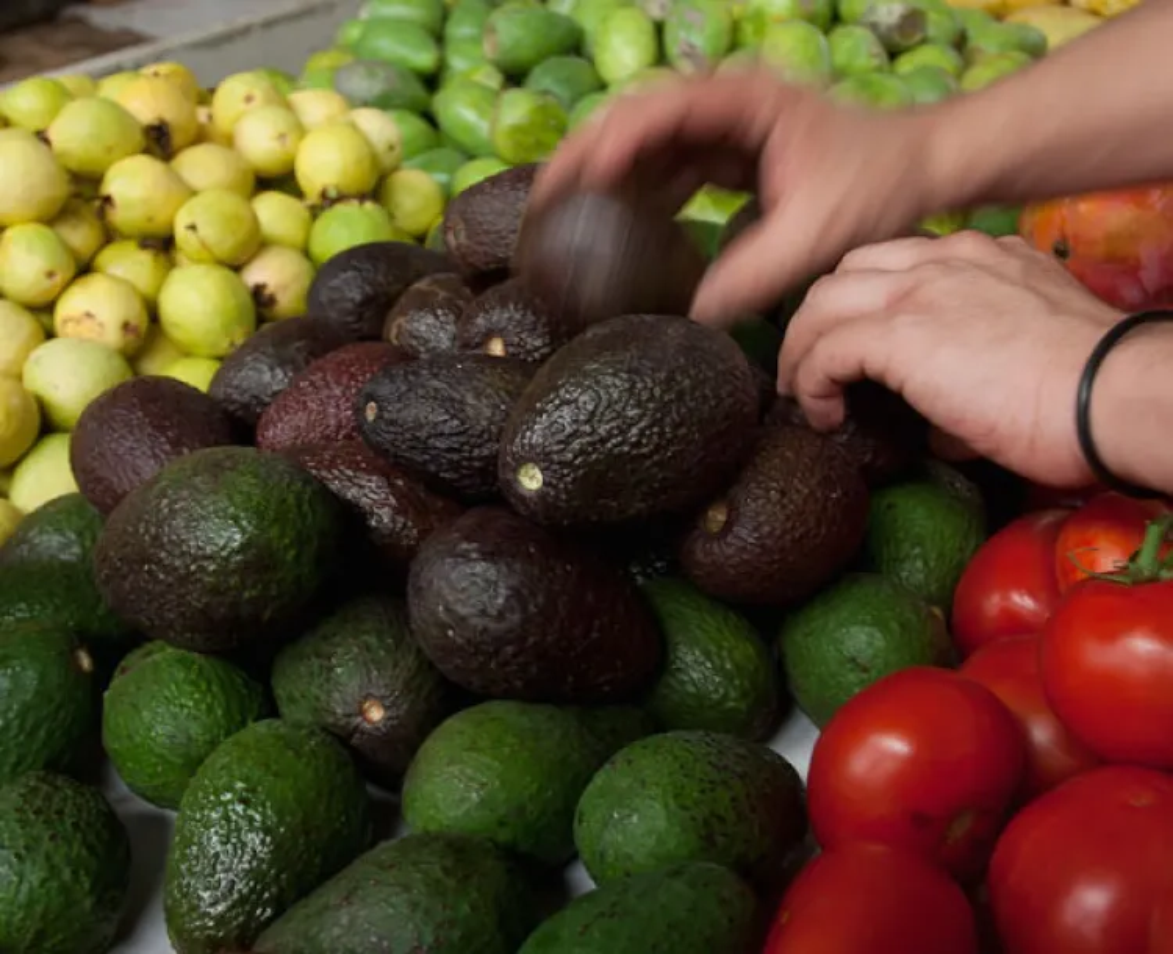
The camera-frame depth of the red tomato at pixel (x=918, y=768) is 67 centimetres.
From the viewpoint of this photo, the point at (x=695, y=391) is 72 centimetres away.
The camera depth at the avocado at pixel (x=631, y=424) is 71 centimetres.
